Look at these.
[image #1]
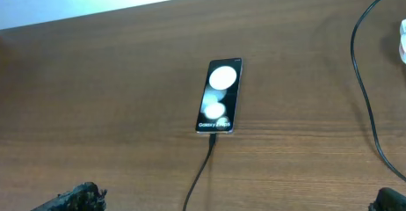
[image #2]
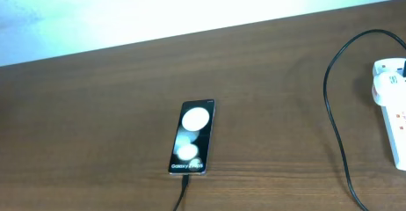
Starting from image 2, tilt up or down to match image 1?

down

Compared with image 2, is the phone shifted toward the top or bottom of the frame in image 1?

top

